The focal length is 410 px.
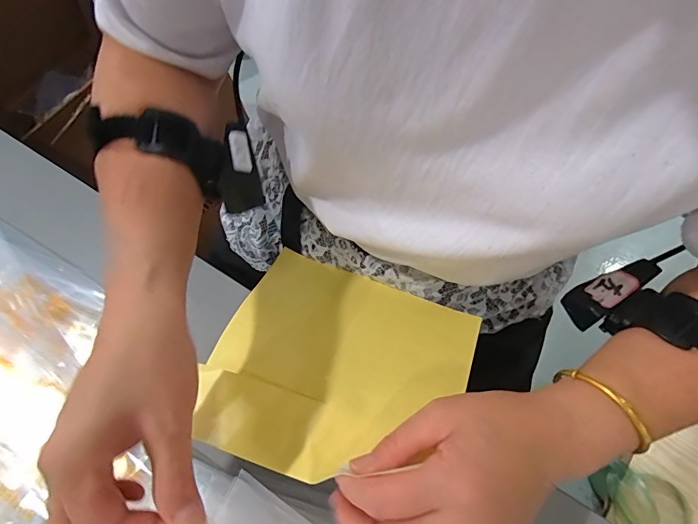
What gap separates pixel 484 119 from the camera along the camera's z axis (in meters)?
0.206

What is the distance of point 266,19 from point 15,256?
14.23 inches

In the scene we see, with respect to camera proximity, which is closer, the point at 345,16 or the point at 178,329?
the point at 345,16

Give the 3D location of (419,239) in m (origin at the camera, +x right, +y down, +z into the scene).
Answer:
(0.051, -0.016, 0.291)

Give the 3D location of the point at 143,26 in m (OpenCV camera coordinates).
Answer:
(-0.134, -0.153, 0.265)

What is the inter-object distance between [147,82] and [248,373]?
217 millimetres

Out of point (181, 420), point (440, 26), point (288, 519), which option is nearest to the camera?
point (440, 26)

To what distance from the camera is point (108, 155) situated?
25.2 centimetres

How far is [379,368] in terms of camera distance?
31.1 centimetres

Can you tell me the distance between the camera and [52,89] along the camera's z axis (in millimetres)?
924

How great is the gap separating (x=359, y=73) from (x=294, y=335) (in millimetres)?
207

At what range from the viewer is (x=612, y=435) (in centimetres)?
24.1

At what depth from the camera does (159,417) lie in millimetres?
201

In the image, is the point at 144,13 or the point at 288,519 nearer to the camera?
the point at 144,13

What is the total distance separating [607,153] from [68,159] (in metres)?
0.753

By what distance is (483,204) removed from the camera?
0.804 ft

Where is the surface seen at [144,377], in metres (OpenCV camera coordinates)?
(-0.101, 0.057, 0.202)

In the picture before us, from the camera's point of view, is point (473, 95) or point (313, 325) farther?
point (313, 325)

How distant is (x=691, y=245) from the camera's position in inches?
11.29

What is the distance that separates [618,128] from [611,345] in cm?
16.8

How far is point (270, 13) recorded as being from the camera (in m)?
0.210

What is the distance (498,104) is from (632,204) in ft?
0.271

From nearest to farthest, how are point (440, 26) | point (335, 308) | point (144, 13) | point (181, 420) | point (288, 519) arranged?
point (440, 26) < point (181, 420) < point (144, 13) < point (288, 519) < point (335, 308)
